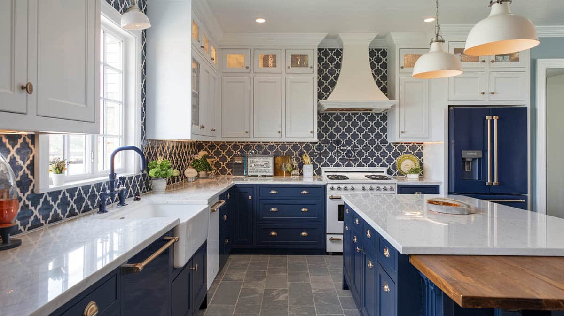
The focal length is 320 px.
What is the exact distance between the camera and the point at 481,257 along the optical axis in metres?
1.41

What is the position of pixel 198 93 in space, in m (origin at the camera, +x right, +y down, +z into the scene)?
(-0.87, -0.68, 3.36)

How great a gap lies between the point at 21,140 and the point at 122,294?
0.98 meters

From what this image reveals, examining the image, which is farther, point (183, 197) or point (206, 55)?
point (206, 55)

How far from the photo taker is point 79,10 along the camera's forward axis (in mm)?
1466

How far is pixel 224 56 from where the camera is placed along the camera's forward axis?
4.31 metres

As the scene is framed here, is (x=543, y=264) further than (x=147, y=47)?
No

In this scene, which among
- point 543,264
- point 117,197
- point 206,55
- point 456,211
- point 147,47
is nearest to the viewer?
point 543,264

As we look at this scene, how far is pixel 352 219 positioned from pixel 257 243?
174cm

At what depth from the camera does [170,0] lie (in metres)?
3.02

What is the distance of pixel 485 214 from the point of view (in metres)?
2.09

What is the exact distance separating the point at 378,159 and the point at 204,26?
2.89m

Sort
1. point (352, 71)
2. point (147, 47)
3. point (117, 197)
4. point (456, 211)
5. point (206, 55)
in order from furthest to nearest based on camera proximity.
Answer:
point (352, 71)
point (206, 55)
point (147, 47)
point (117, 197)
point (456, 211)

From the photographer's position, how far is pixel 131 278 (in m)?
1.38

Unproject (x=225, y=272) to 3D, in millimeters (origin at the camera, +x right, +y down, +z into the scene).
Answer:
(-597, 1220, 3430)

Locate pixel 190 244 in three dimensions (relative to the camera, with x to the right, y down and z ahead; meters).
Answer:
(-0.59, 0.56, 2.09)

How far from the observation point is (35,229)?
5.41 feet

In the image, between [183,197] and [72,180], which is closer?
[72,180]

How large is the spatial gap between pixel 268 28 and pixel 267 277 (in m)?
2.97

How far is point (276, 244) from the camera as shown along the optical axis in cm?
403

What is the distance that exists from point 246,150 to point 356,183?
165 cm

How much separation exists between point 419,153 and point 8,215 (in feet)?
14.9

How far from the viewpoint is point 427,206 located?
232cm
